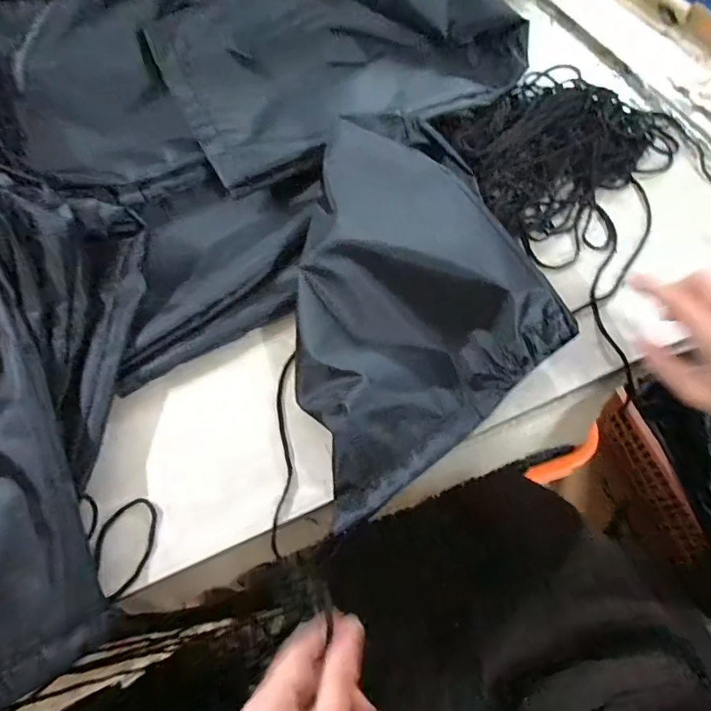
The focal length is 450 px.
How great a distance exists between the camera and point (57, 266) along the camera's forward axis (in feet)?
1.493

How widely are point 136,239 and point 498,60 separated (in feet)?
1.556

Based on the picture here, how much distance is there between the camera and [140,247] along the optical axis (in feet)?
1.585

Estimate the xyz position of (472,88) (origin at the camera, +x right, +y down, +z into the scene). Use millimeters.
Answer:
(147, -334, 529)

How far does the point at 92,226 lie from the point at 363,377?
12.43 inches

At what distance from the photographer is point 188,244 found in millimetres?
482

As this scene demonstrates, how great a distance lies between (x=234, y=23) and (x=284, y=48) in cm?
6.5

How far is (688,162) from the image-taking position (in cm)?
45.5

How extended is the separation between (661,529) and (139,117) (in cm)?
105.4

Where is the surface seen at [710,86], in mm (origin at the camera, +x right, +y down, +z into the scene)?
(428, -325, 475)

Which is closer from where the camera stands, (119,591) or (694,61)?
(119,591)

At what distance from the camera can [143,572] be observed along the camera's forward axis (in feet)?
1.290

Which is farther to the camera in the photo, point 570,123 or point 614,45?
point 614,45

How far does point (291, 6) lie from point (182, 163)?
0.247 metres

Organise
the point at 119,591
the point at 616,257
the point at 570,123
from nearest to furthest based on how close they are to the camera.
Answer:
the point at 119,591 < the point at 616,257 < the point at 570,123

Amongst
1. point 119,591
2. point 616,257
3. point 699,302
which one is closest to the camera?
point 699,302

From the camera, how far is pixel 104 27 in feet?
1.752

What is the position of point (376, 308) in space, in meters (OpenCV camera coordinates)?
(0.021, -0.044, 0.409)

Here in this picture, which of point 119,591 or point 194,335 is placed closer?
point 119,591

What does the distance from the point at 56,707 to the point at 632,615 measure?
668 mm

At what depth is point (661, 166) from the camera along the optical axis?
1.512ft

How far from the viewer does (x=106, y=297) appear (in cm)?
46.5

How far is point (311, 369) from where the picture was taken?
1.324ft
